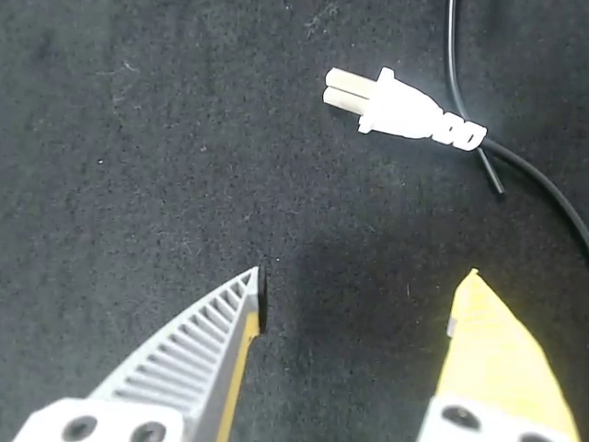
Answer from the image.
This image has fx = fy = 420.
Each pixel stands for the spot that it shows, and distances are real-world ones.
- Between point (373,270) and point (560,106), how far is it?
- Roughly 8.6 cm.
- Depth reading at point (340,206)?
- Roughly 14.9 cm.
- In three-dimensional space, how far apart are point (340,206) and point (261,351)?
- Roughly 5.8 cm.
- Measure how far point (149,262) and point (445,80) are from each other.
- Roughly 12.5 cm.
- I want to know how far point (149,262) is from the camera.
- Roughly 15.4 cm.
